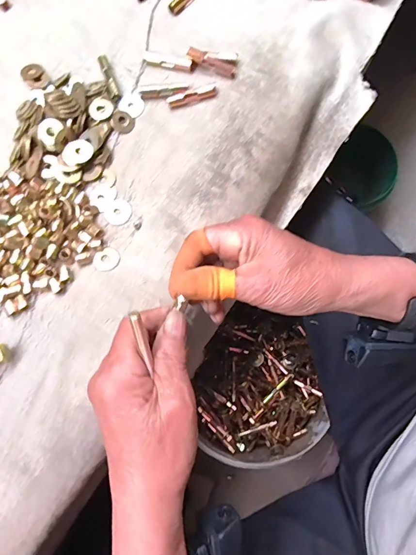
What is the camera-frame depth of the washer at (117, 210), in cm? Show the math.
Opposite edges: (103, 212), (132, 212)
Actual span across the line of sight ~ 2.5 cm
Apparent span = 132 - 103 = 29 px
Focal length ~ 370 px
Depth = focal length * actual span / apparent span = 370 * 2.5 / 29 = 31.9 cm
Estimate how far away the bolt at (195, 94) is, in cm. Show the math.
Opposite edges: (167, 103), (217, 89)
Actual span across the line of sight ~ 4.8 cm
Apparent span = sqrt((217 - 167)**2 + (103 - 89)**2) = 52 px
Depth = focal length * actual span / apparent span = 370 * 4.8 / 52 = 34.2 cm
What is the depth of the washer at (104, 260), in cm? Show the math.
Opposite edges: (93, 259), (120, 259)
Actual span across the line of sight ~ 2.3 cm
Apparent span = 120 - 93 = 27 px
Depth = focal length * actual span / apparent span = 370 * 2.3 / 27 = 31.5 cm
